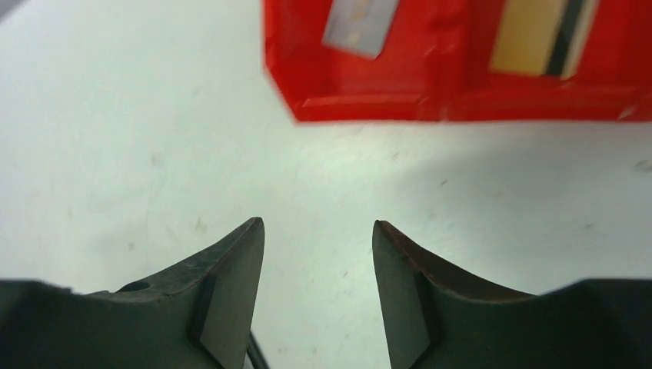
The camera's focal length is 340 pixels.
Query: How far apart are the fingertips and the thin credit card at (544, 31)? (in inches)
Result: About 8.0 in
Query: How far away from the fingertips is the red tray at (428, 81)? (in inches)
Result: About 5.3 in
